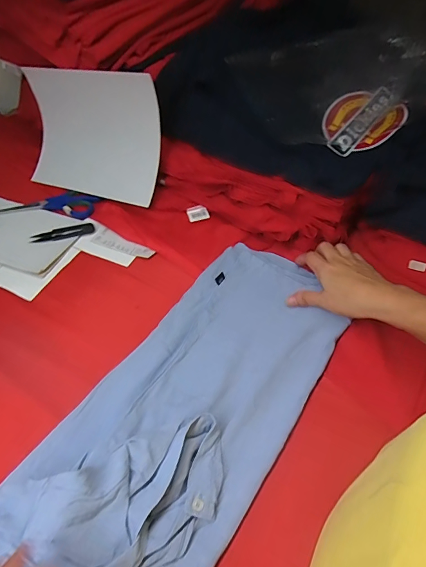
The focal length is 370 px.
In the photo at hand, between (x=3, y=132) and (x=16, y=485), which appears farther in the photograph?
(x=3, y=132)

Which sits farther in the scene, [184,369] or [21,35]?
[21,35]

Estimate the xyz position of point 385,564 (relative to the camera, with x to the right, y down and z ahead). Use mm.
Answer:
(94, 154, 201)

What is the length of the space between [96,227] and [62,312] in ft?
0.539

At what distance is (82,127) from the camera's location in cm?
62.3

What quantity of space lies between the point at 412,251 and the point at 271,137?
0.886 ft

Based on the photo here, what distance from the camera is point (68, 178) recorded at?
0.677m

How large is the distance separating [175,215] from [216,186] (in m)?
0.089

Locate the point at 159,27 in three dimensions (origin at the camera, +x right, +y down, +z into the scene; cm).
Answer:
(-9.1, -43.4, 62.3)

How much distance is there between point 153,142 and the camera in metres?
0.590

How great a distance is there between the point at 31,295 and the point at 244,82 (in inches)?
19.03

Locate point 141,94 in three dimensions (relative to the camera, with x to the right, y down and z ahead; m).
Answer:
(-0.107, -0.282, 0.546)

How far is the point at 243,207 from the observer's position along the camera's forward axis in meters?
0.566

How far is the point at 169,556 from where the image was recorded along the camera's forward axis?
1.046ft

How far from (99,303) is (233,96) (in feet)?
1.279

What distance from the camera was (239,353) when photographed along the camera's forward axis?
44.4 centimetres

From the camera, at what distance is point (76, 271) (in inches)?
21.61

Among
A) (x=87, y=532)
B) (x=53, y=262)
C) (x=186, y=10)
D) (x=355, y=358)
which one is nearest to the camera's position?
(x=87, y=532)

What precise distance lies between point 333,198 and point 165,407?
1.117 ft

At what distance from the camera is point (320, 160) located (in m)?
0.565

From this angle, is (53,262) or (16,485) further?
(53,262)

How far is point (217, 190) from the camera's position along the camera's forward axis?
0.592 m

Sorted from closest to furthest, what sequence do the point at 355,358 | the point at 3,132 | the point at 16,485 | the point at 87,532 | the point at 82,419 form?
the point at 87,532 < the point at 16,485 < the point at 82,419 < the point at 355,358 < the point at 3,132
